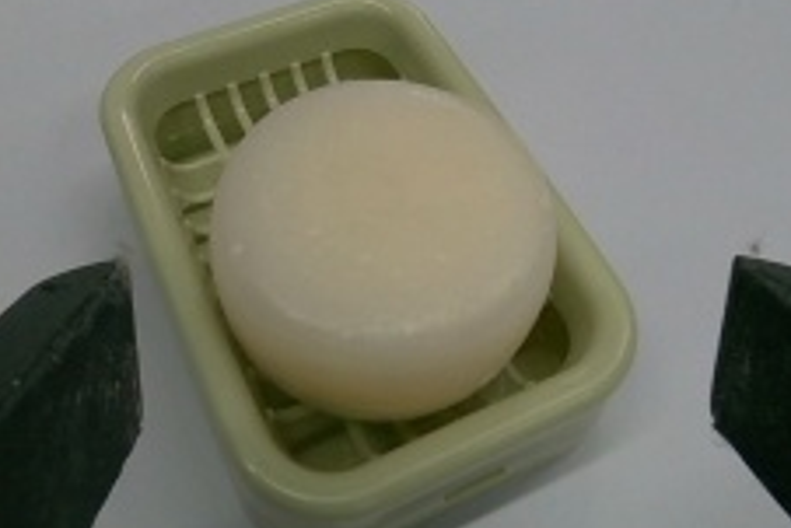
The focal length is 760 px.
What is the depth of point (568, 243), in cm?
15.9
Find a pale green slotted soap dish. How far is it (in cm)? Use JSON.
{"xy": [344, 480], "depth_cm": 13.3}
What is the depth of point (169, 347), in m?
0.180
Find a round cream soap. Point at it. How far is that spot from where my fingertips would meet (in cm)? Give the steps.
Where the fingertips would meet: at (411, 309), depth ≈ 11.4 cm
Round cream soap: at (386, 225), depth ≈ 13.9 cm
Ahead = object depth - fingertip depth = 13.9 - 11.4 = 2.5 cm
Right of the fingertips ≈ -0.2 cm
Down from the fingertips ≈ -1.4 cm
Total distance = √(ahead² + right² + down²) = √(2.5² + (-0.2)² + (-1.4)²) = 2.9 cm
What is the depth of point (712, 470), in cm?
16.7
